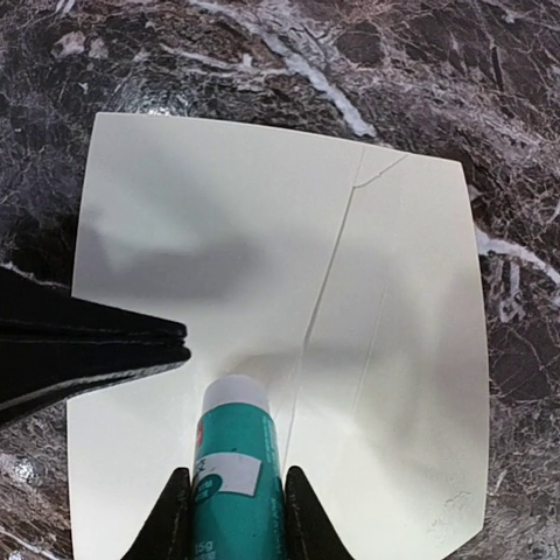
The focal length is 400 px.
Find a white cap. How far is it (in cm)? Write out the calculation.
Pixel: (242, 390)
Opposite edges: (204, 394), (266, 394)
Apparent size = 266 - 204 = 62 px
Actual size ≈ 1.9 cm
Distance = focal length * actual size / apparent size = 400 * 1.9 / 62 = 12.3 cm
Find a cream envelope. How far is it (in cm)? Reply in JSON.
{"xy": [312, 257], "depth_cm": 12.6}
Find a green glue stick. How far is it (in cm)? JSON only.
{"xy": [239, 518], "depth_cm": 7.2}
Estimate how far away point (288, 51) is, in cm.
11.8
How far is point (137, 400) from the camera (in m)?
0.15
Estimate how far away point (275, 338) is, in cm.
13.2
